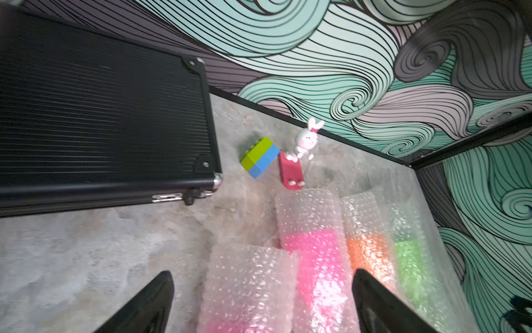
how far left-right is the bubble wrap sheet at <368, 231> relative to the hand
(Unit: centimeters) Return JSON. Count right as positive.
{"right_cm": 17.8}
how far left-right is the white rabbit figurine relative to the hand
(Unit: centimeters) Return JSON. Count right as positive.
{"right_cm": 8.0}
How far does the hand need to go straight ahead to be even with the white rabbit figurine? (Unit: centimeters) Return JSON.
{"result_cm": 25.9}
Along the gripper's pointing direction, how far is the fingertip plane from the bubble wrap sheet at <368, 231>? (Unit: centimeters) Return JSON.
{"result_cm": 17.2}
